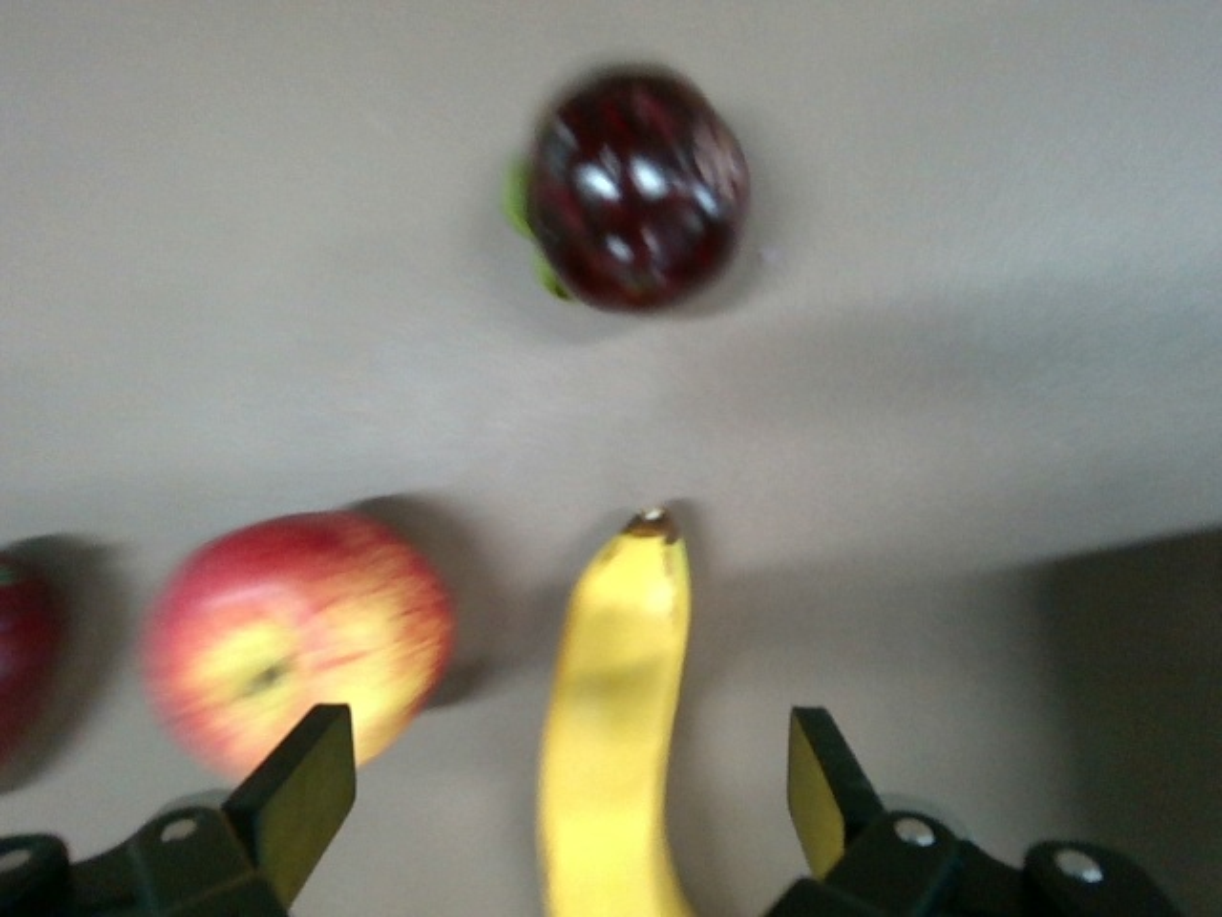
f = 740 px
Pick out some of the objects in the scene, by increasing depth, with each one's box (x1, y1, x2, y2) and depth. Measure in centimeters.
1. dark red fruit: [525, 69, 748, 309]; 17.3 cm
2. red yellow apple: [143, 510, 454, 776]; 18.3 cm
3. yellow banana: [538, 508, 693, 917]; 20.4 cm
4. red yellow apple: [0, 552, 67, 764]; 23.0 cm

